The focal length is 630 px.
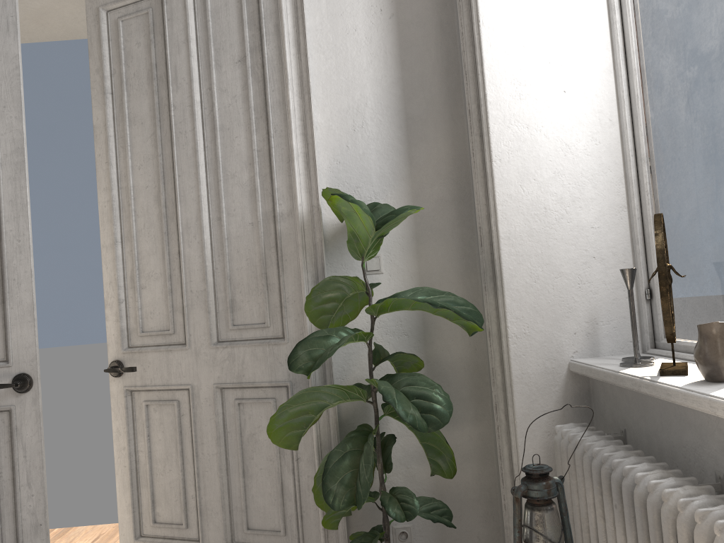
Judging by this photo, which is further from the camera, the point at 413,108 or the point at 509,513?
the point at 413,108

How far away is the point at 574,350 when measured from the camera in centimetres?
215

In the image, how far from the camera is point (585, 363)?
2.02 metres

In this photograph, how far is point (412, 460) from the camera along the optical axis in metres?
2.49

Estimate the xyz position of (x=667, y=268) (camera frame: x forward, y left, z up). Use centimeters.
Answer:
(159, -77, 2)

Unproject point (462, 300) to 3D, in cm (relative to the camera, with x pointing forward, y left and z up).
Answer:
(213, -34, -8)

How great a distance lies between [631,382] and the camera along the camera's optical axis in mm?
1667

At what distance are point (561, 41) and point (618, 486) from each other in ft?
4.90

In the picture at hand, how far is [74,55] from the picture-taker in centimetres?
3727

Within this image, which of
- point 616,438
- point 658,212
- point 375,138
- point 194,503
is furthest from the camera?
point 194,503

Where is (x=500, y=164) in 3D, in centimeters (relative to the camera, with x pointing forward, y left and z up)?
(218, -48, 39)

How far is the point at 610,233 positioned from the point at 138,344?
205cm

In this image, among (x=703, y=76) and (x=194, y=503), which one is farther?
(x=194, y=503)

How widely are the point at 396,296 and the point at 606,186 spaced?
827 mm

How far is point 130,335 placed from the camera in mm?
2878

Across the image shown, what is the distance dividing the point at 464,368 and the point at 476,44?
122cm

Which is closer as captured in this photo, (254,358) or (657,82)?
(657,82)

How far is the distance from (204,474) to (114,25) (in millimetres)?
2098

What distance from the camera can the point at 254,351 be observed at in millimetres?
2606

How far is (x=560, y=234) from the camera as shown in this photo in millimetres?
2168

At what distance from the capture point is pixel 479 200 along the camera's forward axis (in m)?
2.27

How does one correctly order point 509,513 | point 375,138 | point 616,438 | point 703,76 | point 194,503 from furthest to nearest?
point 194,503 > point 375,138 > point 509,513 > point 616,438 > point 703,76

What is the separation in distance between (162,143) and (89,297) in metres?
42.3
